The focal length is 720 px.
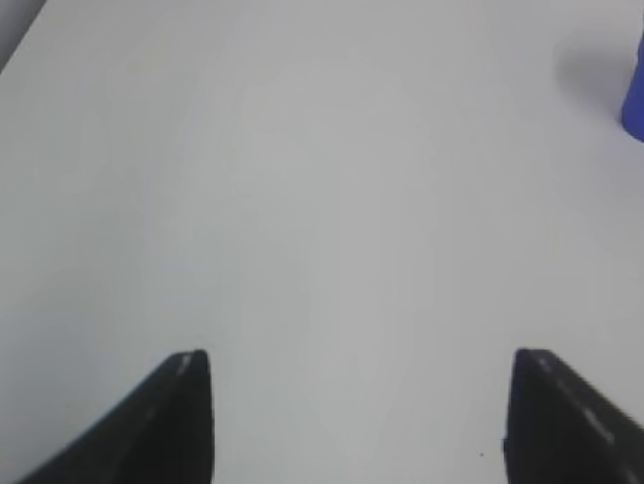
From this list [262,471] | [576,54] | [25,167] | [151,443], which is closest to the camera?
[151,443]

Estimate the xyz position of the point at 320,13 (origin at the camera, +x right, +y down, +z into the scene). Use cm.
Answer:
(-0.1, -18.4, 57.6)

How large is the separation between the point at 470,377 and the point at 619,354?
8.4 cm

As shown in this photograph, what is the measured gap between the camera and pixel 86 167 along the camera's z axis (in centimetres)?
47.4

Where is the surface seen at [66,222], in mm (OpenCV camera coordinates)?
(-156, -12, 447)

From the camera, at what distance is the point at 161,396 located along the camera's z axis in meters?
0.101

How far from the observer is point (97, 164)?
47.5 cm

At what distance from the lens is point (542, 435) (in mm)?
106

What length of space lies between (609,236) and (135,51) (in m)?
0.364

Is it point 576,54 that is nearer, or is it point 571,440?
point 571,440

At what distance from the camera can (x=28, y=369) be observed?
0.389 metres

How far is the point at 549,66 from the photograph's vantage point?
539 mm

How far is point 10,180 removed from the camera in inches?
18.37

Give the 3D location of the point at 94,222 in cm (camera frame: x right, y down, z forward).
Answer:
(-13.9, -1.2, 44.7)

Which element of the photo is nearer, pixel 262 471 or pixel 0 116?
pixel 262 471

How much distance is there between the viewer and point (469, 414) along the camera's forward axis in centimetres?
37.1

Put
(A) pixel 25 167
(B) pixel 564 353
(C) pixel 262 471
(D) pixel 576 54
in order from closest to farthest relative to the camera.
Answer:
(C) pixel 262 471 < (B) pixel 564 353 < (A) pixel 25 167 < (D) pixel 576 54

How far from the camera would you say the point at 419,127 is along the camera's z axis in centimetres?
49.7

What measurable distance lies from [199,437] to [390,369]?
28.0 centimetres

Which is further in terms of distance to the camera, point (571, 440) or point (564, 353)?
point (564, 353)

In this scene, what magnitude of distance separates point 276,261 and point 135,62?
21.3 centimetres

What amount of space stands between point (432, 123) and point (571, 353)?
0.622 ft

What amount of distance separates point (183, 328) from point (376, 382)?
0.362 ft
